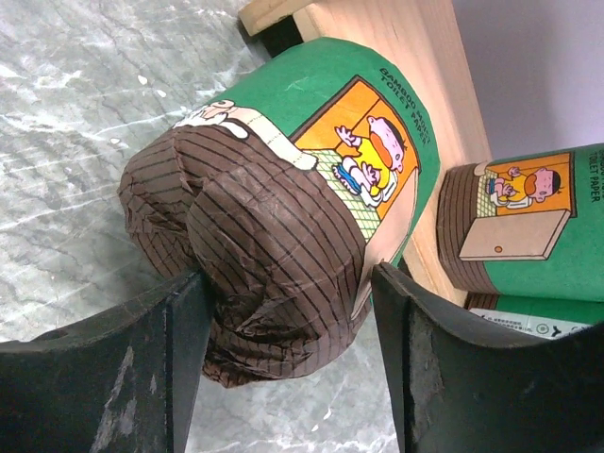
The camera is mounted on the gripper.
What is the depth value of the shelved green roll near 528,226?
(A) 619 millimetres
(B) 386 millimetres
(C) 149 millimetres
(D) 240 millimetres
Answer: D
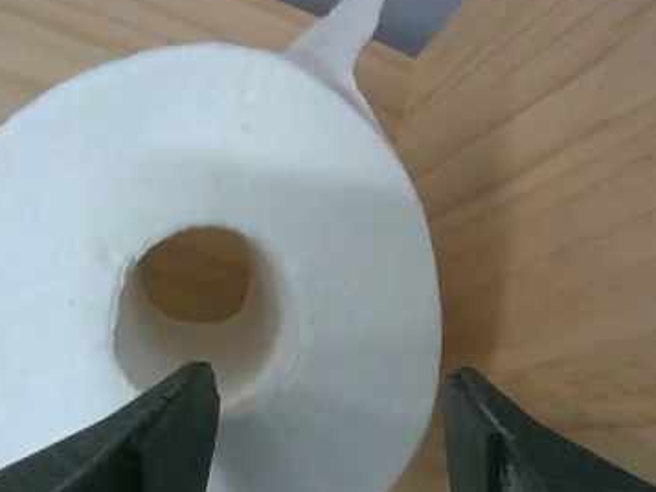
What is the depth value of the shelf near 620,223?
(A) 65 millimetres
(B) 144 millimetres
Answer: B
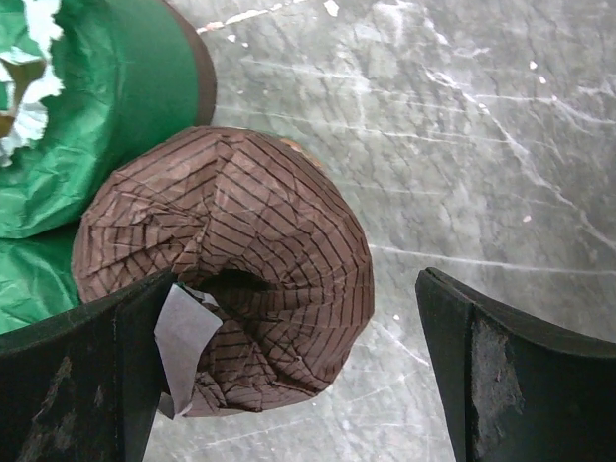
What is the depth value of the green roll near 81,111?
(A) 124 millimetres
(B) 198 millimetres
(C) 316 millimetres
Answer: A
